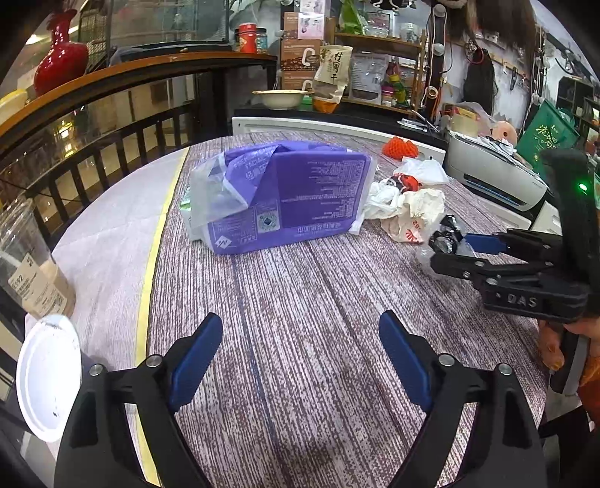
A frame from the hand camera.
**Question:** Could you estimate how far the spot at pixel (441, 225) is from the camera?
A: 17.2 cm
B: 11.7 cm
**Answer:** A

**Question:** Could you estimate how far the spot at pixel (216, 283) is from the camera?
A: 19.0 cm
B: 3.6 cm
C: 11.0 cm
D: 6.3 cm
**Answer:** A

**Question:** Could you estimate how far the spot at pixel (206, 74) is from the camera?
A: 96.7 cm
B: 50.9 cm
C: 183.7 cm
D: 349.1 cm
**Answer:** A

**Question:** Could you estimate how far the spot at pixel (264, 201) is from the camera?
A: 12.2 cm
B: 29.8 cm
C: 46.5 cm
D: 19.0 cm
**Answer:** D

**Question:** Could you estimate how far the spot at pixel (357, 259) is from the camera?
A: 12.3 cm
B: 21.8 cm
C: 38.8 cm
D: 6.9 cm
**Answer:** B

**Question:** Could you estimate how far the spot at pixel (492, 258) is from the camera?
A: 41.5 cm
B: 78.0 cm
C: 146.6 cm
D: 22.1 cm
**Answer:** D

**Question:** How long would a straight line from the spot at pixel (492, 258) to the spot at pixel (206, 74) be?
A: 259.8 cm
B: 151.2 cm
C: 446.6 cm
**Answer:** B

